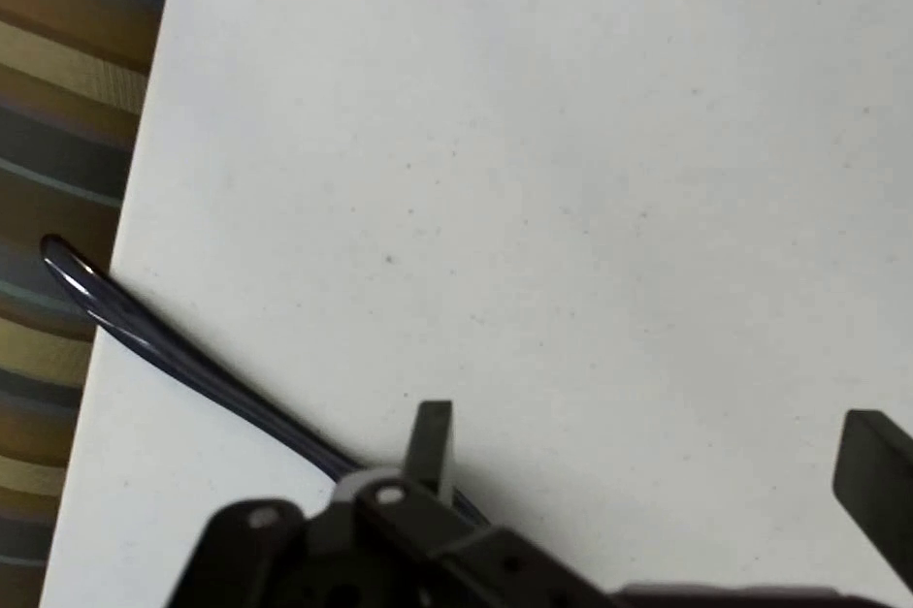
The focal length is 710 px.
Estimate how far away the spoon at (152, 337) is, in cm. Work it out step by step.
Physical size ≈ 14.7 cm
Endpoints: (40, 252), (339, 479)
Size in pixels = sqrt((339 - 40)^2 + (479 - 252)^2) = 375 px
Depth = focal length * physical size / size in pixels = 710 * 14.7 / 375 = 27.8 cm
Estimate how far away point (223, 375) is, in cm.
26.8
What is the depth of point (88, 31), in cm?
29.8
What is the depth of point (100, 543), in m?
0.300
